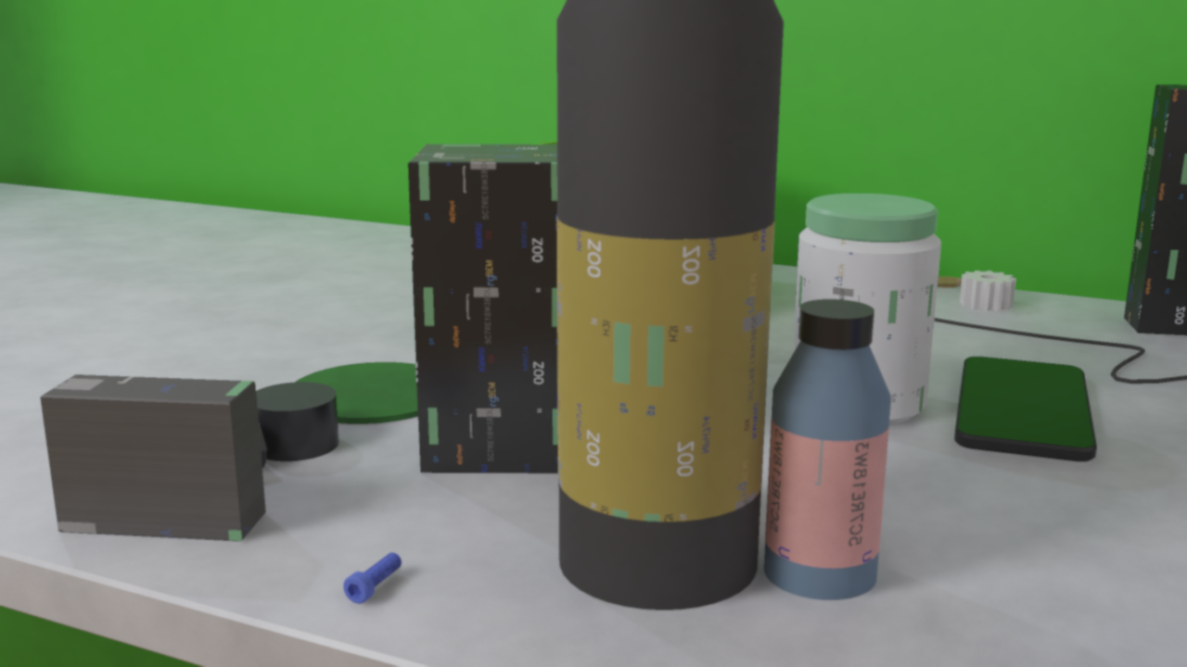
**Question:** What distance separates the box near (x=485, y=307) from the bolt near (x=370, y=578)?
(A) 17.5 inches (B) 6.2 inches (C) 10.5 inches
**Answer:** B

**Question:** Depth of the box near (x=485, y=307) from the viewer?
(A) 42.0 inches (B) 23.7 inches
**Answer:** B

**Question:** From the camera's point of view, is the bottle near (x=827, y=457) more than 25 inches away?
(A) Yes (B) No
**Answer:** B

